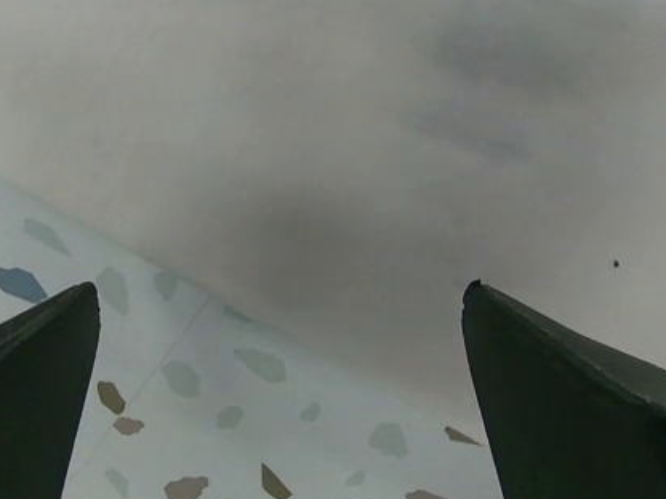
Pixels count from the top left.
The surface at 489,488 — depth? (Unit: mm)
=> 205 millimetres.
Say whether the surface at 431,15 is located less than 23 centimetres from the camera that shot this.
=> Yes.
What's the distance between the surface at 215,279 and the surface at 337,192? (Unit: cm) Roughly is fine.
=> 4 centimetres.
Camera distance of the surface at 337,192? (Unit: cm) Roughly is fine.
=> 16 centimetres.
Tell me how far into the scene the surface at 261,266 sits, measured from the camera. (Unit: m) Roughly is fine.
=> 0.17 metres.
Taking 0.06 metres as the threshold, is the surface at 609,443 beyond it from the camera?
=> Yes.
